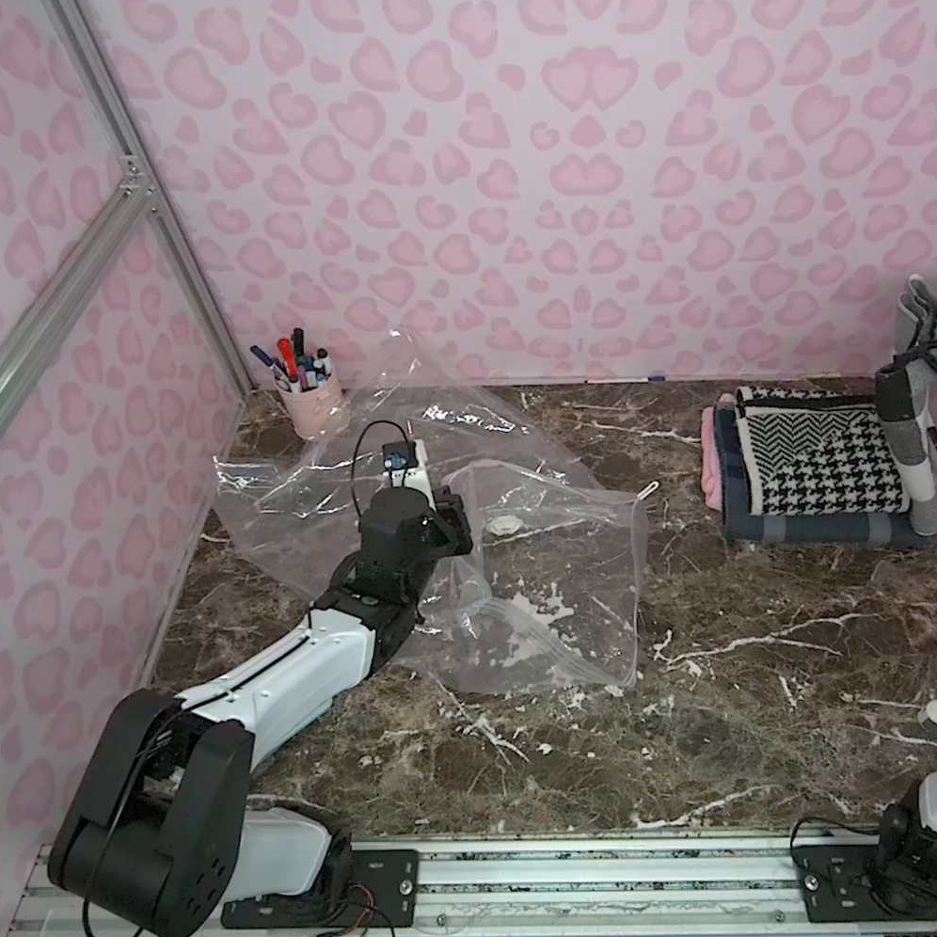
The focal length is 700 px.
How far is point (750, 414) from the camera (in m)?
1.050
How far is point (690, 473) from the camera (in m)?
1.108
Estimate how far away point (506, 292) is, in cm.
113.8
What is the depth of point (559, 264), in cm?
110.1
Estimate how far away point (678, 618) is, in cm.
95.4
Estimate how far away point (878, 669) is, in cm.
90.3
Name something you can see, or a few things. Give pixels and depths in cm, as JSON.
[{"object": "pink fluffy blanket", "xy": [710, 473], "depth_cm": 107.1}, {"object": "dark blue striped blanket", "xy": [737, 497], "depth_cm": 102.3}, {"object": "pink pen holder cup", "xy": [322, 413], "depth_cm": 110.2}]
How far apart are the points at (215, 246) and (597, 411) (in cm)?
65.0
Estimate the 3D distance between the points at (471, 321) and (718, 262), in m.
0.408
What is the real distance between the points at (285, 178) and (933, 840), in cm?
108.3
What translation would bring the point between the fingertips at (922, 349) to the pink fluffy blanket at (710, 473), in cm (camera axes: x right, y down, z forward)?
-21.9, 16.4, 19.2
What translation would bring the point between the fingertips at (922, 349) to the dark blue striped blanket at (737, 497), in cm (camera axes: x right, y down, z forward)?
-19.2, 19.6, 14.4
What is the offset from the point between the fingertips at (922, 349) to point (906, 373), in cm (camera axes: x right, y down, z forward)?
-4.7, 3.6, -5.2
